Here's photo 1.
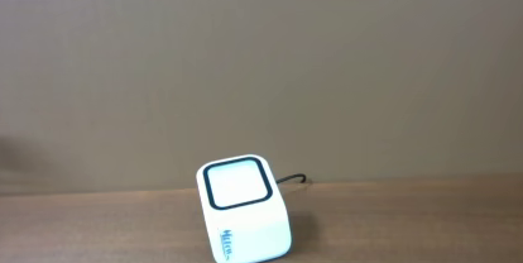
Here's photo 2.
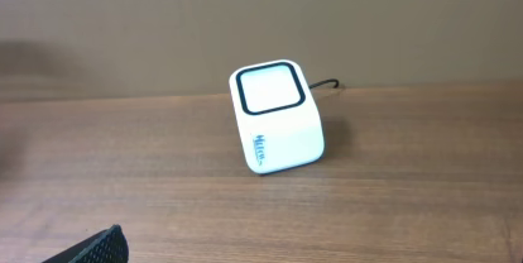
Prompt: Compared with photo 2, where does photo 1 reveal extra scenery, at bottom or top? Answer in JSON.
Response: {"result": "top"}

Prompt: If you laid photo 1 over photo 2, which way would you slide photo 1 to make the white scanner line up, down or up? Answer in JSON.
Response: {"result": "up"}

